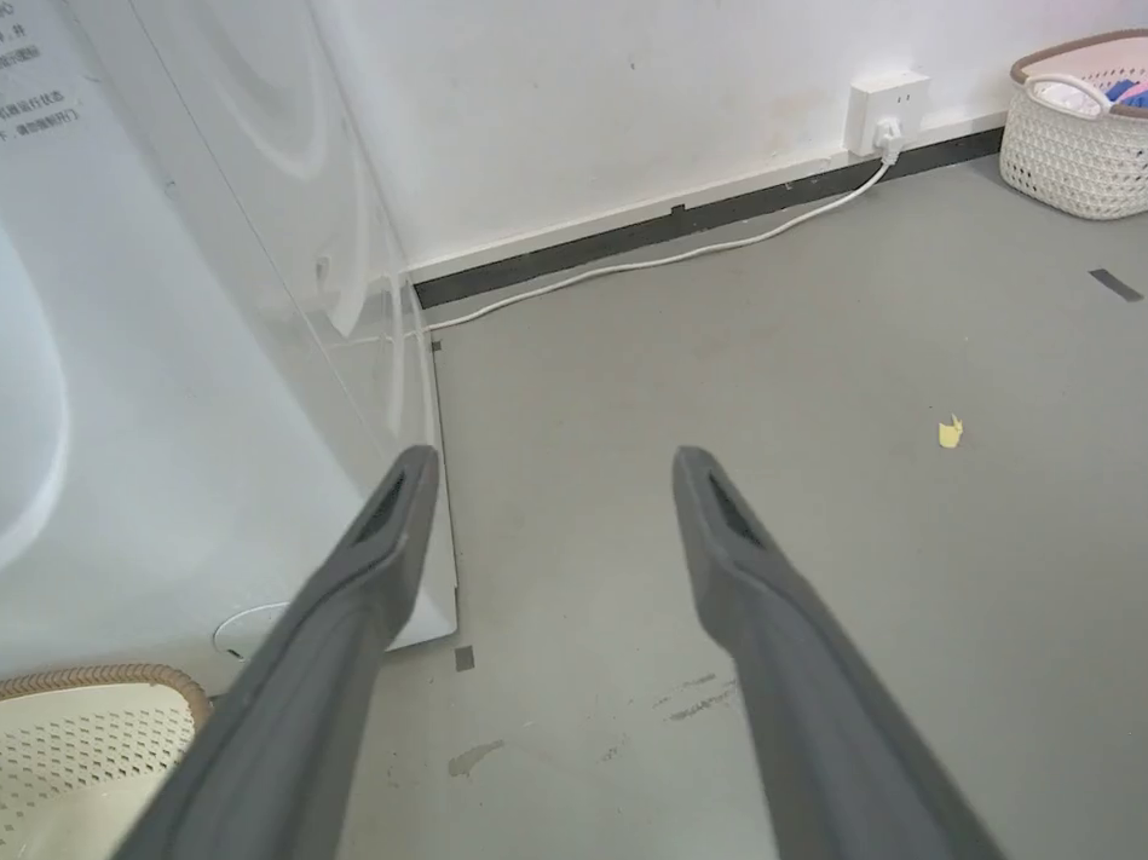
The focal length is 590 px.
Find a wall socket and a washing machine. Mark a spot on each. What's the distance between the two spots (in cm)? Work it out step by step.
Wall socket: at (888, 94), depth ≈ 77.1 cm
Washing machine: at (103, 370), depth ≈ 26.2 cm
Offset in the image plane ≈ 78.2 cm
Depth offset = 77.1 − 26.2 = 50.9 cm
Distance = √(offset in the image plane² + depth offset²) = √(78.2² + 50.9²) = 93.3 cm
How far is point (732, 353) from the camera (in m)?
0.71
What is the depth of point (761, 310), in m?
0.75
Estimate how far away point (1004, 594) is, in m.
0.47
